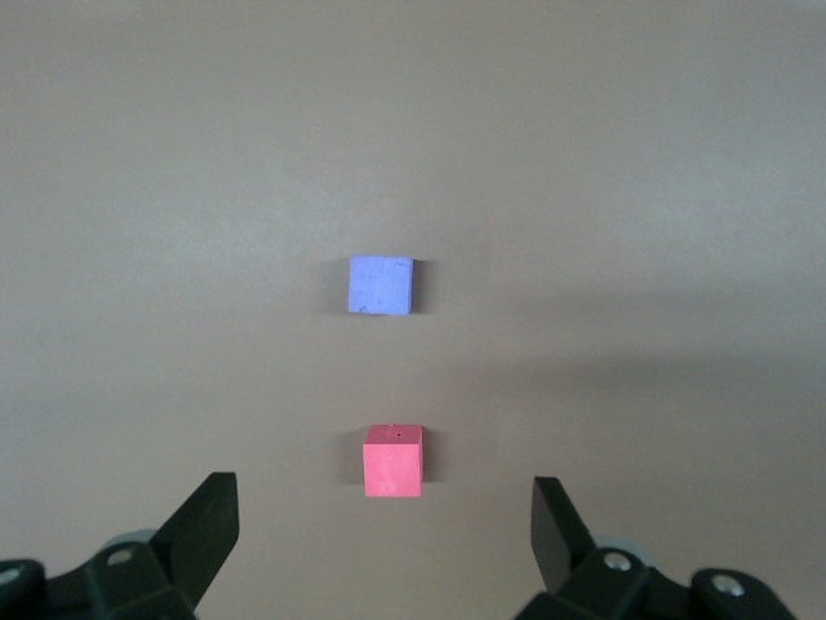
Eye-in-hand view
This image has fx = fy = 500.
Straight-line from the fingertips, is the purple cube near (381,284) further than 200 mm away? yes
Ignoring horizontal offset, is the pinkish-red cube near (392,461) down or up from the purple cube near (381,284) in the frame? down
